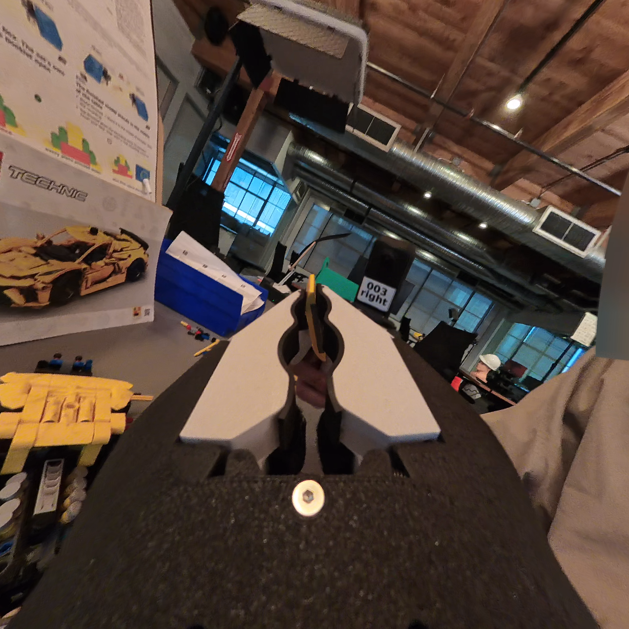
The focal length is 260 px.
closer to camera: point (491, 394) or point (181, 306)?
point (181, 306)
Camera-to-point (446, 214) range, in m? Just the number.
4.94
How far into the scene is point (574, 306), counting from the camera, in m? Just the number.
4.77
What's the depth to point (426, 474), in m? Just the number.
0.06
If I'm looking through this camera, how far away is point (602, 428), in m? Just the number.
0.27
Estimate the camera's range to point (628, 5). Report lengths in m. Just the number.
1.78
